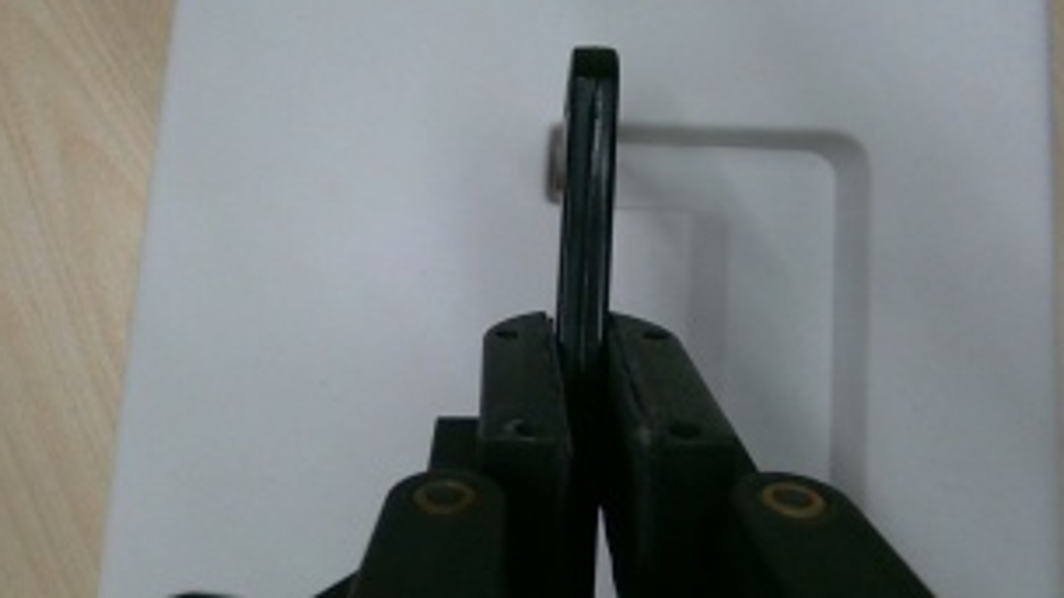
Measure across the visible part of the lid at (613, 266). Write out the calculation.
Real size ≈ 20.2 cm
Endpoints: (140, 269), (1050, 265)
Apparent size = sqrt((1050 - 140)^2 + (269 - 265)^2) = 910 px
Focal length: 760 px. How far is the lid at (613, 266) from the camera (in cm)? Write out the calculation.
Distance = focal length * real size / apparent size = 760 * 20.2 / 910 = 16.9 cm
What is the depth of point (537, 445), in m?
0.075
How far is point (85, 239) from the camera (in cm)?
18.5
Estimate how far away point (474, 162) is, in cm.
17.2
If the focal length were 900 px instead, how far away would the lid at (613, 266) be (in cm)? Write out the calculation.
Distance = focal length * real size / apparent size = 900 * 20.2 / 910 = 20.0 cm
